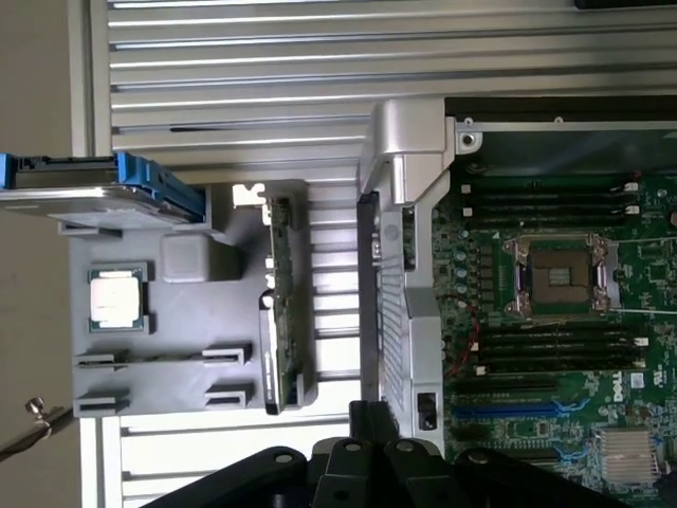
Euclidean distance the gpu at (279,318) to the hard drive at (95,189)	14.4 centimeters
farther from lens, the surface at (423,363) or the processor chip at (115,300)	The processor chip at (115,300)
farther target (the hard drive at (95,189), the gpu at (279,318))	The gpu
the grey parts tray at (181,349) depth estimate	37.4 centimeters
depth of the surface at (613,249)	36.5 centimeters
